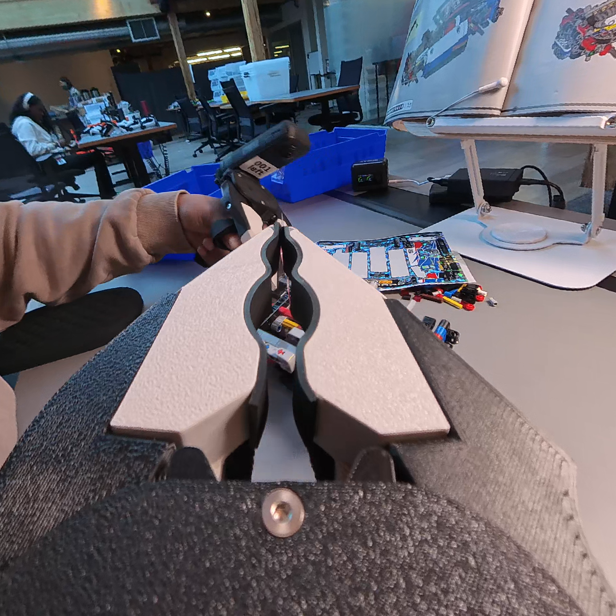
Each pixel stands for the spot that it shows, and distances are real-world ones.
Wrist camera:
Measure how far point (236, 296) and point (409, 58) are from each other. About 549 millimetres.
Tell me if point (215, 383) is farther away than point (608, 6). No.
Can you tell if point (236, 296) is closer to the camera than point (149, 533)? No.
